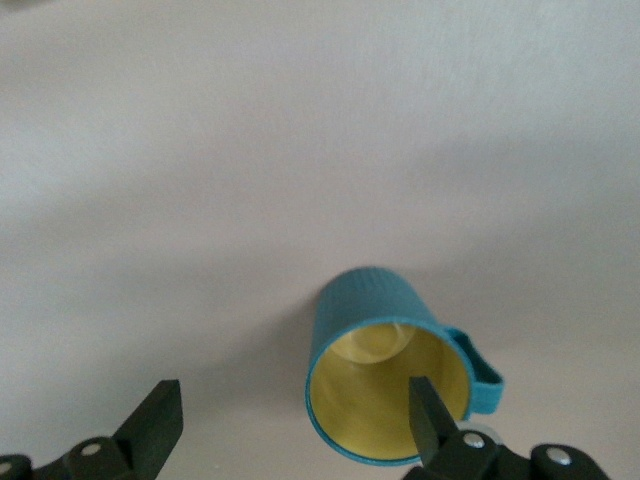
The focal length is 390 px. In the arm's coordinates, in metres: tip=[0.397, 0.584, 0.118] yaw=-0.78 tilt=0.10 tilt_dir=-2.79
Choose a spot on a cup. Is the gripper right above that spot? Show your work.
Cup: pixel (378, 337)
Spot straight below the gripper: (312, 291)
Gap right in the picture ≈ 0.047 m
Gap up in the picture ≈ -0.031 m
Picture right, in the arm's axes = (cos(yaw), sin(yaw)) = (cos(-0.78), sin(-0.78)) = (0.711, -0.703)
Picture up, in the arm's axes = (-sin(yaw), cos(yaw)) = (0.703, 0.711)
Move = gap right × picture right + gap up × picture up = 0.047 × (0.711, -0.703) + (-0.031) × (0.703, 0.711) = (0.012, -0.055) m
Goal = tip + move = (0.397, 0.584) + (0.012, -0.055) = (0.409, 0.529) m
Distance to move = √(0.012² + (-0.055)²) = 0.056 m
Lined up (within 0.02 m)? 0.056 ≥ 0.02, so no
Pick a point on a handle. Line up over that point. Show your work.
Handle: pixel (487, 387)
Spot straight below the gripper: (312, 291)
Gap right in the picture ≈ 0.096 m
Gap up in the picture ≈ -0.026 m
Picture right, in the arm's axes = (cos(yaw), sin(yaw)) = (cos(-0.78), sin(-0.78)) = (0.711, -0.703)
Picture up, in the arm's axes = (-sin(yaw), cos(yaw)) = (0.703, 0.711)
Move = gap right × picture right + gap up × picture up = 0.096 × (0.711, -0.703) + (-0.026) × (0.703, 0.711) = (0.050, -0.086) m
Goal = tip + move = (0.397, 0.584) + (0.050, -0.086) = (0.447, 0.498) m
Distance to move = √(0.050² + (-0.086)²) = 0.099 m
Lined up to begin with (within 0.02 m)? 0.099 ≥ 0.02, so no
